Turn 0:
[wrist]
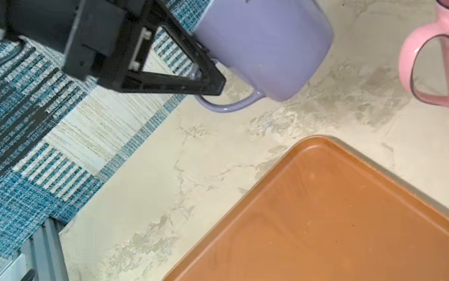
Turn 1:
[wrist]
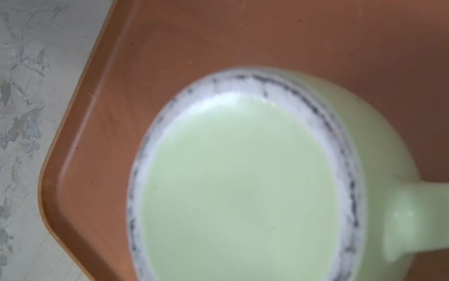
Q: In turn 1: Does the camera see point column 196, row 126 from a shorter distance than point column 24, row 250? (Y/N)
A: Y
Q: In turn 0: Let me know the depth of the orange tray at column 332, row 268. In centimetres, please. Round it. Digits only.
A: 27
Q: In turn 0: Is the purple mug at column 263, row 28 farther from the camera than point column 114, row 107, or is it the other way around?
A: point column 114, row 107
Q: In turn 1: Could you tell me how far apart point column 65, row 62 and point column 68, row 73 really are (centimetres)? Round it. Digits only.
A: 1
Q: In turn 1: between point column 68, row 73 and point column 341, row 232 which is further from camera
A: point column 68, row 73
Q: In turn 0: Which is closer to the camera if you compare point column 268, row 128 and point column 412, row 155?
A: point column 412, row 155
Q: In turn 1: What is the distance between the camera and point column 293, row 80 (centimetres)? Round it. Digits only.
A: 7
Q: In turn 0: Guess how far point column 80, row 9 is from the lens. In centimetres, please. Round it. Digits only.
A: 20
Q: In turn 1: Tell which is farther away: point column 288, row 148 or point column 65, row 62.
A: point column 65, row 62
